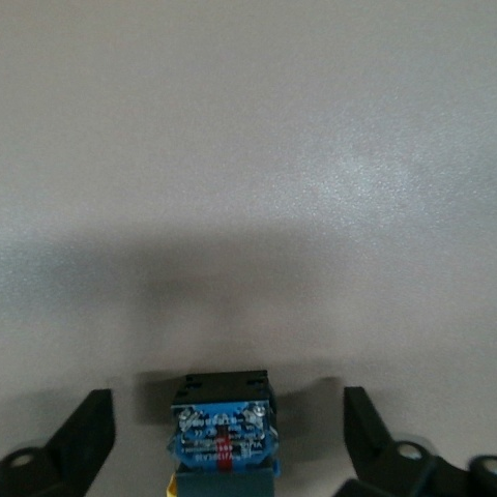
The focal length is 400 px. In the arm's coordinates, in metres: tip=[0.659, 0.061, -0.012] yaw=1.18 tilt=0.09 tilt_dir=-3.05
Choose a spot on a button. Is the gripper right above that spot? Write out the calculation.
Button: pixel (221, 427)
Where the gripper would land: (228, 395)
Error right in the image ≈ 0.002 m
Error up in the image ≈ 0.004 m
Image right, in the arm's axes = (cos(yaw), sin(yaw)) = (cos(1.18), sin(1.18)) = (0.381, 0.925)
Image up, in the arm's axes = (-sin(yaw), cos(yaw)) = (-0.925, 0.381)
Move = error right × image right + error up × image up = 0.002 × (0.381, 0.925) + 0.004 × (-0.925, 0.381) = (-0.003, 0.003) m
Target = tip + move = (0.659, 0.061) + (-0.003, 0.003) = (0.656, 0.064) m
Length of the move = √((-0.003)² + 0.003²) = 0.004 m
Lined up (within 0.02 m)? 0.004 < 0.02, so yes
